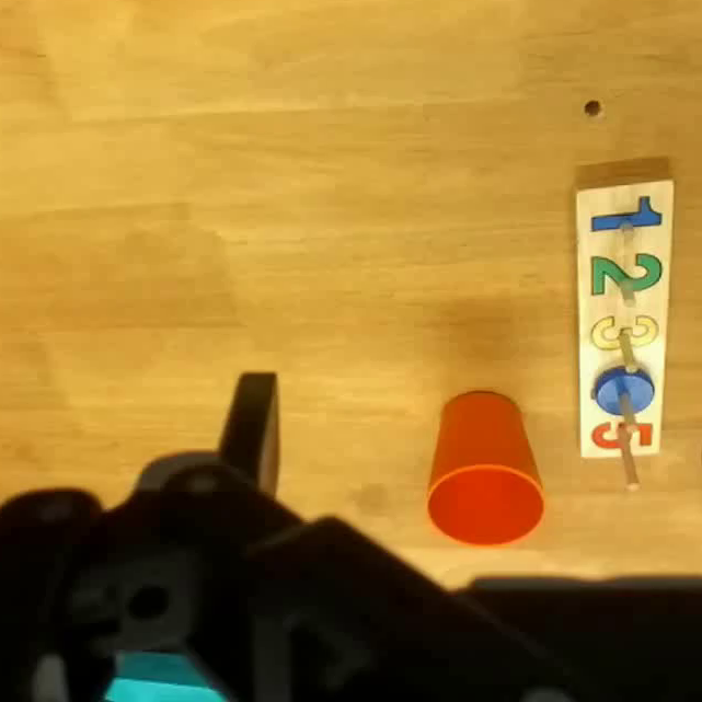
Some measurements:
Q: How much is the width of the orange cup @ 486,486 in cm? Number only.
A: 6.5
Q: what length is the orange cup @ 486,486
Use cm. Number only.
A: 10.3
